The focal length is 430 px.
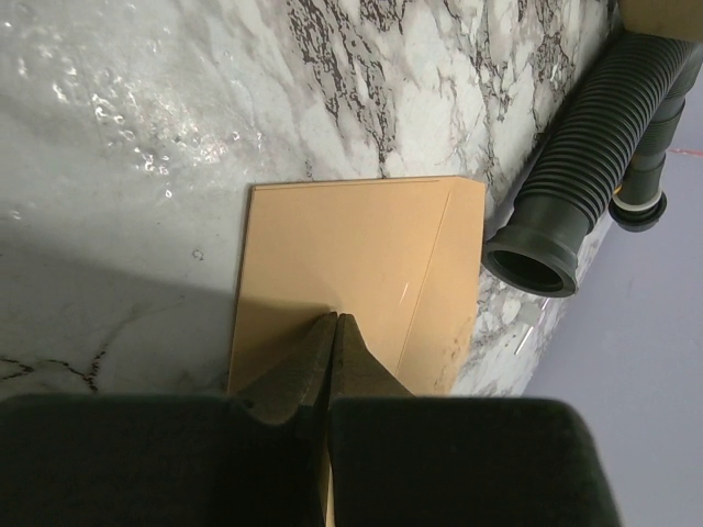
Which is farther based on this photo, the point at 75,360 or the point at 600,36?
the point at 600,36

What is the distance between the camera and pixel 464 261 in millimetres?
217

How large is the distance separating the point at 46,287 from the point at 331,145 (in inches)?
2.92

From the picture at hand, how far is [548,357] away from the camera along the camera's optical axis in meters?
0.802

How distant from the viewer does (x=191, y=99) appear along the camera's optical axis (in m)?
0.082

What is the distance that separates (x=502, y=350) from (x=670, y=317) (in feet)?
1.593

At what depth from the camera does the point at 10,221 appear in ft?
0.222

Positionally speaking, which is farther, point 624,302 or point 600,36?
point 624,302

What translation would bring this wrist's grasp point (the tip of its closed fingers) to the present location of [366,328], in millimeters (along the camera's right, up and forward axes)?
(11, -5, 23)

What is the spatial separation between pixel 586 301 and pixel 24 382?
2.864 ft

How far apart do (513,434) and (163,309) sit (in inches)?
3.36

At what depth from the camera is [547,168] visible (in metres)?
0.239

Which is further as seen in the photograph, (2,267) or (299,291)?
(299,291)

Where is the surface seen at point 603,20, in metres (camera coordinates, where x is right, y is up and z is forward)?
(0.150, 0.150, 0.257)

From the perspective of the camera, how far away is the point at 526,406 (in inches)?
1.35

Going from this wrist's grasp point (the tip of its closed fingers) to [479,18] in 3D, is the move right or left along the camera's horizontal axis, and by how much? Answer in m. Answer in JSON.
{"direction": "right", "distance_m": 0.050}

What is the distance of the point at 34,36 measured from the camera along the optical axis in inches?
2.40

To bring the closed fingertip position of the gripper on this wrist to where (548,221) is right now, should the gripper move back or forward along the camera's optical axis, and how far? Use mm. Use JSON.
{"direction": "forward", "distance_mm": 75}

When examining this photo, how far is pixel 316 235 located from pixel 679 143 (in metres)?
0.914

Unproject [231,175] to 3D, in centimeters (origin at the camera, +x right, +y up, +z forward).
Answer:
(-2.8, 2.1, 9.7)

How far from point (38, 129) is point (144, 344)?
5.0 cm

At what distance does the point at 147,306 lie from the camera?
0.094 metres

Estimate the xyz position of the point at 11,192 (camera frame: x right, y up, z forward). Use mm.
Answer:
(-53, 12, 66)

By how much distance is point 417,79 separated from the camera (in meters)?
0.136

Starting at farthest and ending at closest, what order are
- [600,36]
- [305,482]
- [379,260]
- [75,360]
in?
[600,36] > [379,260] > [75,360] > [305,482]

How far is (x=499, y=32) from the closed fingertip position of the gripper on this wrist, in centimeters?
12.7

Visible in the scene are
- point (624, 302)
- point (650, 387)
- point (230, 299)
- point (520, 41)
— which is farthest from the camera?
point (624, 302)
